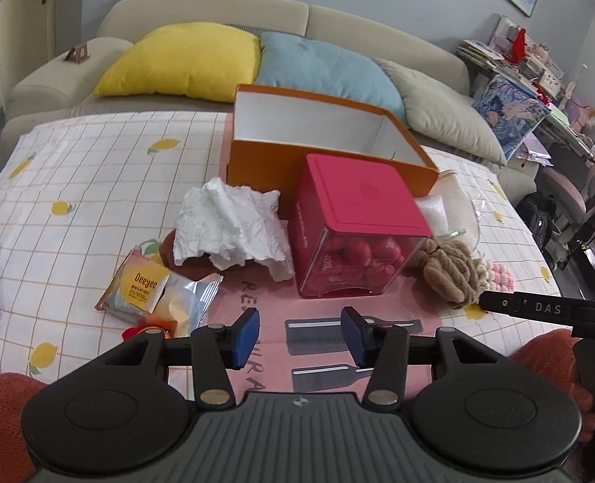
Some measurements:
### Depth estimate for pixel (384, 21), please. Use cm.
113.8 cm.

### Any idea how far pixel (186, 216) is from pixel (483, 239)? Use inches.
21.1 in.

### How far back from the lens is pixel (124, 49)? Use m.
0.785 m.

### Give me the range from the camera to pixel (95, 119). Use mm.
474 mm.

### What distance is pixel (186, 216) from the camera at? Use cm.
29.6 cm.

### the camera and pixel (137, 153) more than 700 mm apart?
Nope.

